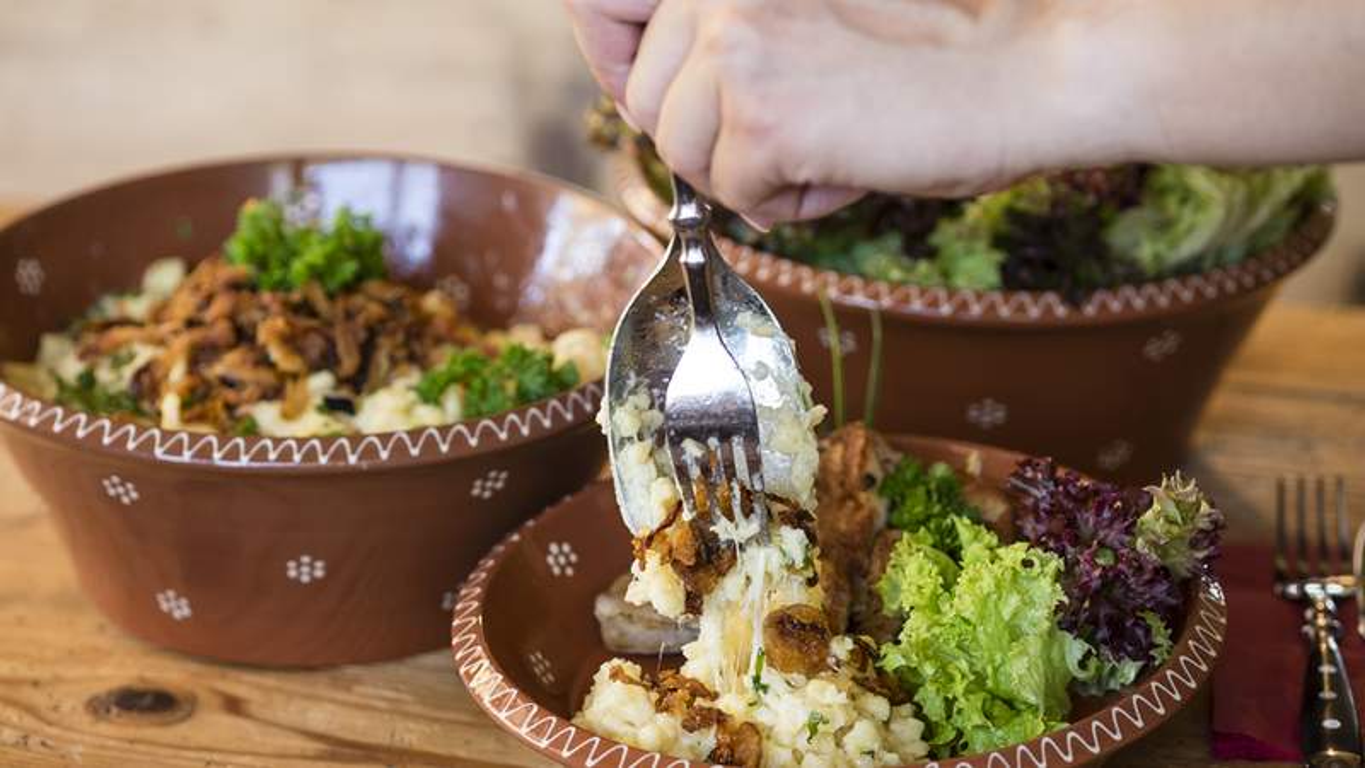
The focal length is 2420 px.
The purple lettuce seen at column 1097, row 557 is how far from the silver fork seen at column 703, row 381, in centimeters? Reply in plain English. The distance of the silver fork seen at column 703, row 381 from the purple lettuce seen at column 1097, row 557 is about 12.9cm.
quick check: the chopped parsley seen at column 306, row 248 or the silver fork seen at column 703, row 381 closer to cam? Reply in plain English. For the chopped parsley seen at column 306, row 248 versus the silver fork seen at column 703, row 381, closer to the camera is the silver fork.
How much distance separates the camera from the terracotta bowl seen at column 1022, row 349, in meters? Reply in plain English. The camera is separated from the terracotta bowl seen at column 1022, row 349 by 0.877m.
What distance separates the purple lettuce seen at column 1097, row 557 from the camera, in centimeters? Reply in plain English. Along the camera's viewing axis, the purple lettuce seen at column 1097, row 557 is 72.4cm out.
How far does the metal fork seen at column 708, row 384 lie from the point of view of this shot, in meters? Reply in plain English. In camera coordinates, the metal fork seen at column 708, row 384 has a depth of 0.722m.
